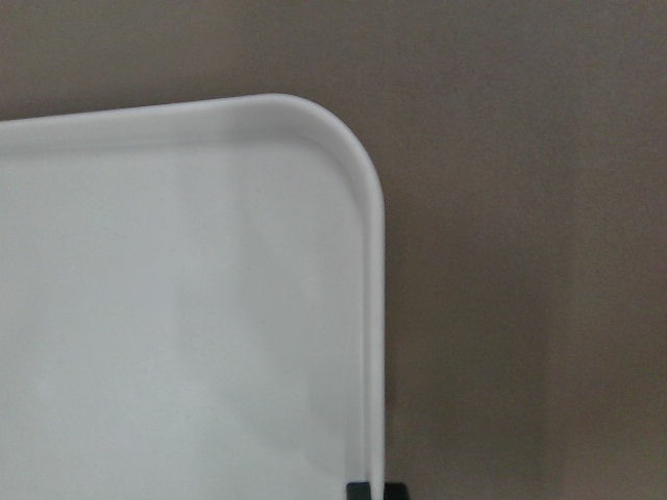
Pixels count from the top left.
Operator: How far is the spot at (x=503, y=391) from where the picture was taken, in inches? Tell me briefly.
Robot: The camera is separated from the spot at (x=503, y=391) by 6.6 inches.
Operator: If I'm looking through this camera, how far away is the spot at (x=307, y=194), in inches? Tell me briefly.
Robot: Measured from the camera, the spot at (x=307, y=194) is 6.5 inches away.
Operator: Find the distance between the spot at (x=466, y=313) and the camera. Report lengths in inches. Tell me briefly.
Robot: The spot at (x=466, y=313) appears at a camera distance of 6.6 inches.
Operator: Estimate the extra distance from the camera to the spot at (x=5, y=423) compared with the spot at (x=448, y=329). Report lengths in inches. Tell me briefly.
Robot: The difference in camera distance, the spot at (x=5, y=423) minus the spot at (x=448, y=329), is 1.0 inches.
Operator: Is the spot at (x=191, y=94) at a shallower depth than the spot at (x=518, y=64)?
Robot: No
